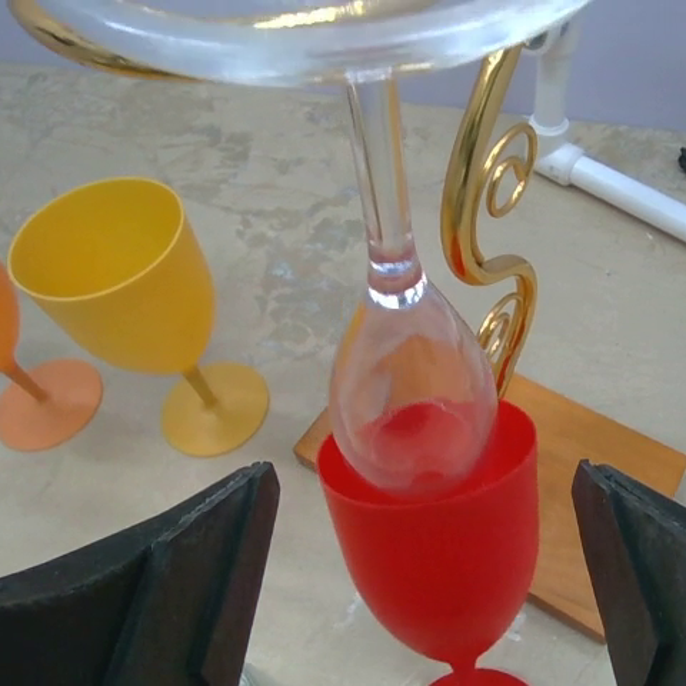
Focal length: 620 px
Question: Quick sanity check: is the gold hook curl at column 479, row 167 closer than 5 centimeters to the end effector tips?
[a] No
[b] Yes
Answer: [a]

